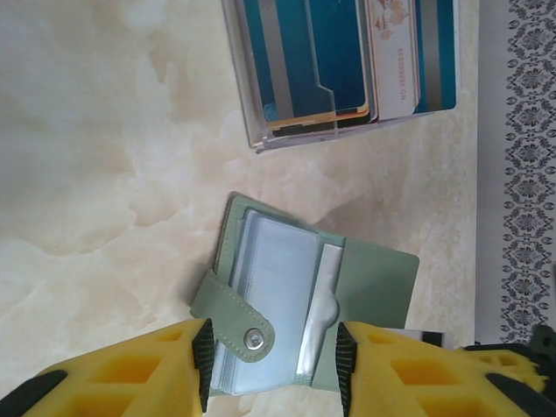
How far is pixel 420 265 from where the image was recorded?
41.2cm

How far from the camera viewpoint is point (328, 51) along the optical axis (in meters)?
0.167

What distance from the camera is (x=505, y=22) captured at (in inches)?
22.42

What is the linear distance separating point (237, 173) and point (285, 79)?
5.5 centimetres

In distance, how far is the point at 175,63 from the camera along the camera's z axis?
0.157 metres

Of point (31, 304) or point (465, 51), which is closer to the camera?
point (31, 304)

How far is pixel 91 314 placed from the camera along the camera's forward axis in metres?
0.134

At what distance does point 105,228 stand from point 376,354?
4.49 inches

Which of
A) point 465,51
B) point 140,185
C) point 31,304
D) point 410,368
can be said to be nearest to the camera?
point 410,368

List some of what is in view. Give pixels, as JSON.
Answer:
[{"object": "clear plastic case", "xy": [251, 130]}]

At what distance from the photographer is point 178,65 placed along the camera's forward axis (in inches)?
6.21

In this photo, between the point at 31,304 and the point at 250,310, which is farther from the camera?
the point at 250,310

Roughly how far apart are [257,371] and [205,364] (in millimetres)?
113

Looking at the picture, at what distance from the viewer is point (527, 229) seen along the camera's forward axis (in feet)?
1.976

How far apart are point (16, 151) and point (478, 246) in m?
0.718

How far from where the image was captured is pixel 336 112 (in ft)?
0.574

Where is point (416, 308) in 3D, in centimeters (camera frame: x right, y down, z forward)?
(16.5, 11.9, 41.0)

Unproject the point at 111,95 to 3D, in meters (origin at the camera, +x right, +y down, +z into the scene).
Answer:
(-0.067, -0.045, 0.136)
